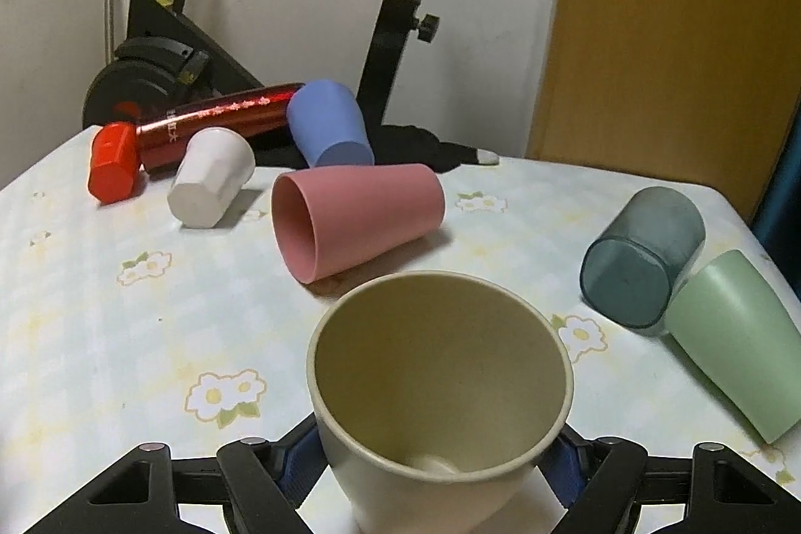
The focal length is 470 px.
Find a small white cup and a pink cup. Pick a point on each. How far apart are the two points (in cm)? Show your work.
Small white cup: pixel (218, 165), depth ≈ 31.1 cm
Pink cup: pixel (335, 218), depth ≈ 25.1 cm
Gap across the image ≈ 12.2 cm
Depth gap = 31.1 − 25.1 = 6.0 cm
Straight-line distance = √(gap across the image² + depth gap²) = √(12.2² + 6.0²) = 13.6 cm
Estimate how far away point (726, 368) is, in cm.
21.9
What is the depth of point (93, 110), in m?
0.812
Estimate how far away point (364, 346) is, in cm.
13.1
